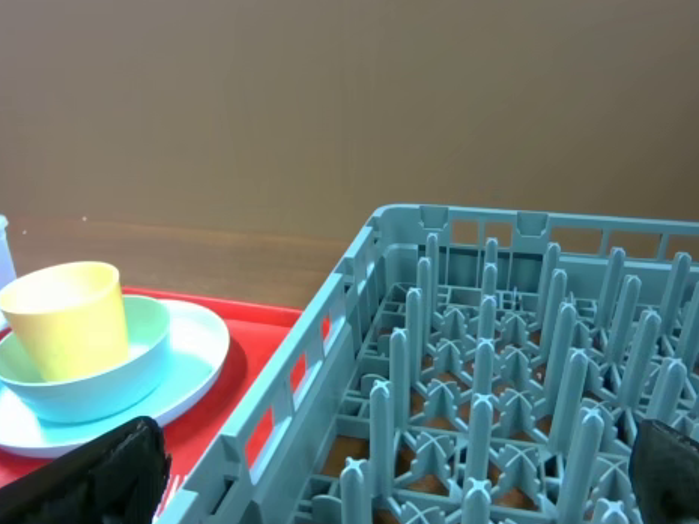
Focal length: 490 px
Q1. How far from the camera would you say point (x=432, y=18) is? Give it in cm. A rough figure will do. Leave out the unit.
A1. 52

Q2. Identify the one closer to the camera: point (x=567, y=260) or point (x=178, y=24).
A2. point (x=567, y=260)

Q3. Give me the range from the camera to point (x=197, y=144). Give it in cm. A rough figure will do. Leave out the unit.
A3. 67

